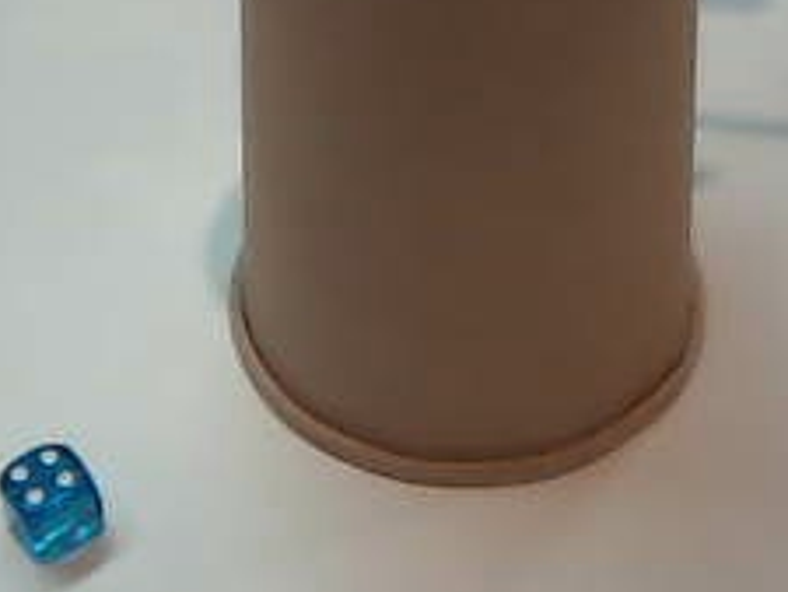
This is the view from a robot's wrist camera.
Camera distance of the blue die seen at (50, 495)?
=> Looks like 21.9 cm.
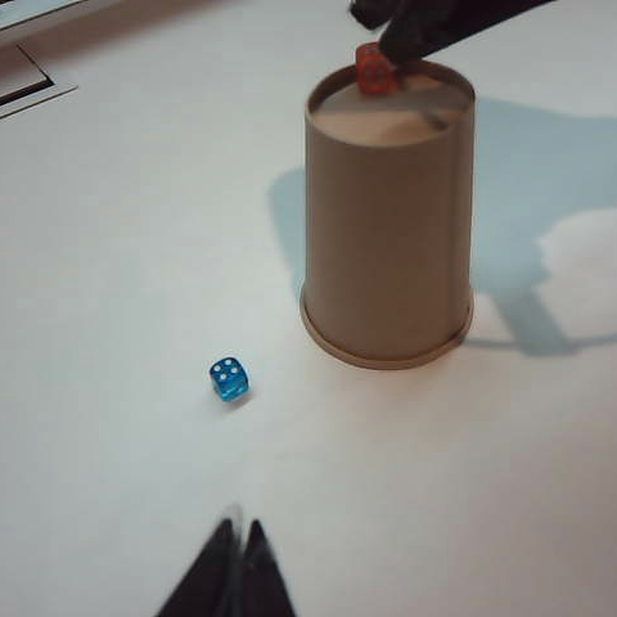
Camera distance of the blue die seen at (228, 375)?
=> Looks like 21.8 cm.
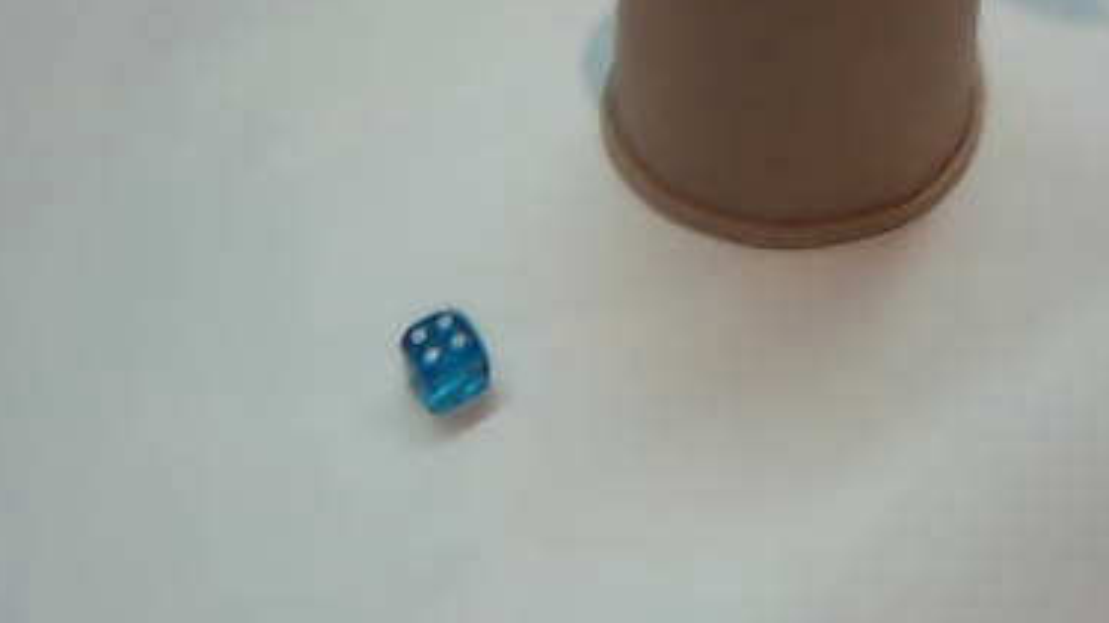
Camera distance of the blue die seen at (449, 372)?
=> Looks like 21.8 cm.
